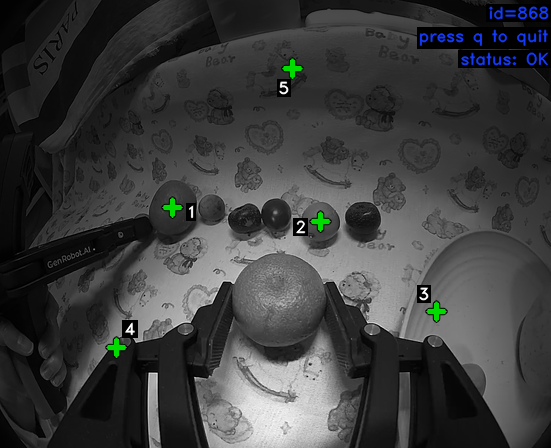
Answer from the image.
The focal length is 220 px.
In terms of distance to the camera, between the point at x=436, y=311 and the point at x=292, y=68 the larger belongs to the point at x=292, y=68.
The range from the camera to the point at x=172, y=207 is 0.164 m.
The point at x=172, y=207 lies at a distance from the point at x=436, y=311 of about 0.206 m.
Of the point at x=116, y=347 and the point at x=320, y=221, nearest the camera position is the point at x=116, y=347.
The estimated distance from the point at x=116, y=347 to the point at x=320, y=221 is 0.138 m.
